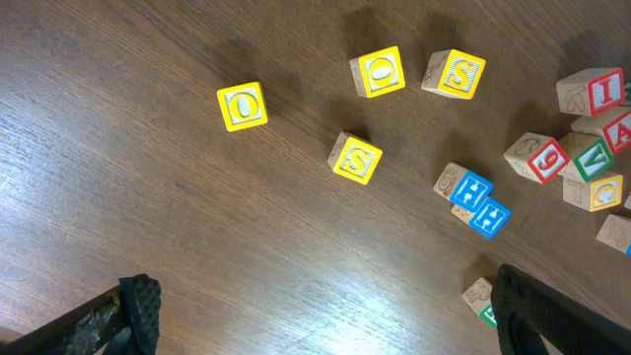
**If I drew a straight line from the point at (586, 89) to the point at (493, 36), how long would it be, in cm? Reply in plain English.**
The point at (586, 89) and the point at (493, 36) are 9 centimetres apart.

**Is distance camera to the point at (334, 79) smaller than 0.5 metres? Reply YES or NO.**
YES

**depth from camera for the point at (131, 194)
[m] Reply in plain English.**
The point at (131, 194) lies at roughly 0.27 metres from the camera.

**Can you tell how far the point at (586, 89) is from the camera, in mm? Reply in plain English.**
In this image, the depth of the point at (586, 89) is roughly 259 millimetres.

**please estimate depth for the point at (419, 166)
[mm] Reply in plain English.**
Relative to the camera, the point at (419, 166) sits at a depth of 292 millimetres.

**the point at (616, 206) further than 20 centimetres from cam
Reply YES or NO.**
YES

